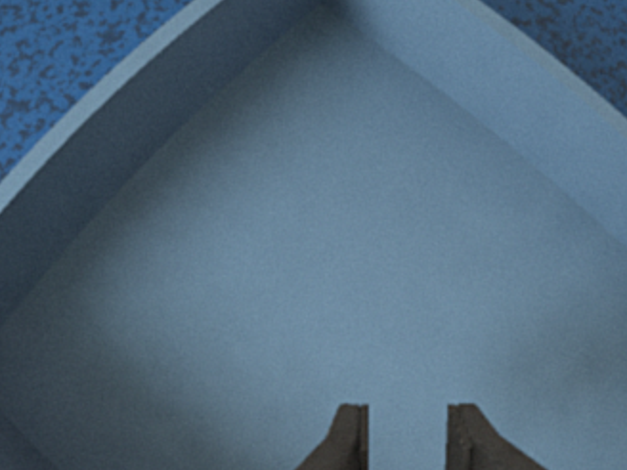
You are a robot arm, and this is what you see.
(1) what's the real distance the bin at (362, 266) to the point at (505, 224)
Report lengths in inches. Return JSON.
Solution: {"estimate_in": 2.4}
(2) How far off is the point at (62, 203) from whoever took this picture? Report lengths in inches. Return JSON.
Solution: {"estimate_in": 7.5}
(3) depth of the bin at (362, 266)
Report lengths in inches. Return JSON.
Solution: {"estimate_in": 8.5}
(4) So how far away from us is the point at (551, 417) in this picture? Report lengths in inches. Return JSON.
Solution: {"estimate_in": 7.9}
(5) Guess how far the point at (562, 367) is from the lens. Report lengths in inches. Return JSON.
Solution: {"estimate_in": 8.1}
